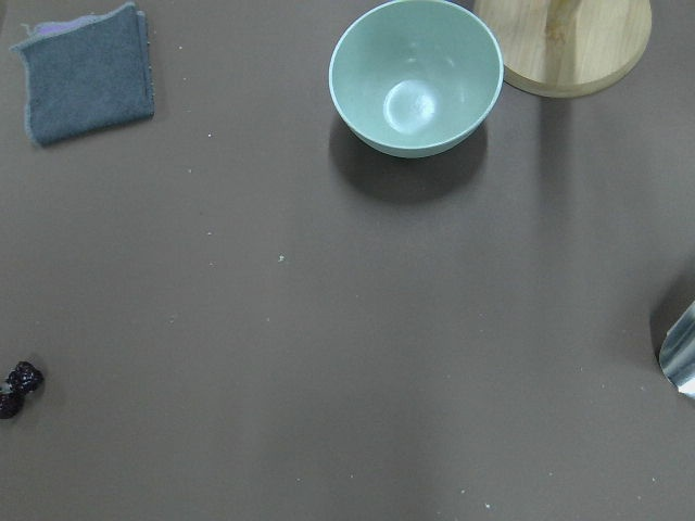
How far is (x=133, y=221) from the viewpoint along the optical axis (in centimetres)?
45.2

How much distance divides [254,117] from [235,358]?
217 mm

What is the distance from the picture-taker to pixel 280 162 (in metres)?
0.448

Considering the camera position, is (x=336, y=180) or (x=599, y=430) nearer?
(x=599, y=430)

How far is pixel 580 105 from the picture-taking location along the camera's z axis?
0.425 metres

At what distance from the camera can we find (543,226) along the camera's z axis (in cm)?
40.6

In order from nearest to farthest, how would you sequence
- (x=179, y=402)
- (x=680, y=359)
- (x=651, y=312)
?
1. (x=680, y=359)
2. (x=651, y=312)
3. (x=179, y=402)

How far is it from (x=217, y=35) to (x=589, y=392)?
45.4cm

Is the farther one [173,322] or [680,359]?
[173,322]

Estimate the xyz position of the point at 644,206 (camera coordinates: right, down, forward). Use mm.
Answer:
(235, -42, 399)

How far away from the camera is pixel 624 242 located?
0.394m

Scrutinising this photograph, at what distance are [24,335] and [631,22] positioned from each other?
1.938 feet

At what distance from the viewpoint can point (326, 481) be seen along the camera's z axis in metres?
0.382

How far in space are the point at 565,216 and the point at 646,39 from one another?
170 millimetres

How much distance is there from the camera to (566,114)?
424 mm

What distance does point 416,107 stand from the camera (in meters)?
0.432

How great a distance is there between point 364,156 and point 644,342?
26.5cm

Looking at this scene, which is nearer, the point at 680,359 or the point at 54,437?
the point at 680,359

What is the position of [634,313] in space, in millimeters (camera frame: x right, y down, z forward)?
(217, 41, 381)

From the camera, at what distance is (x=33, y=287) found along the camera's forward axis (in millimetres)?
450

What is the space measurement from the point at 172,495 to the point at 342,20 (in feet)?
1.441

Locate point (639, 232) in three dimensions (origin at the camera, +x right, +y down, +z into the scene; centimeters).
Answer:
(22.8, -2.1, 39.5)

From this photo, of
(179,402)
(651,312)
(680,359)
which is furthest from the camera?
(179,402)
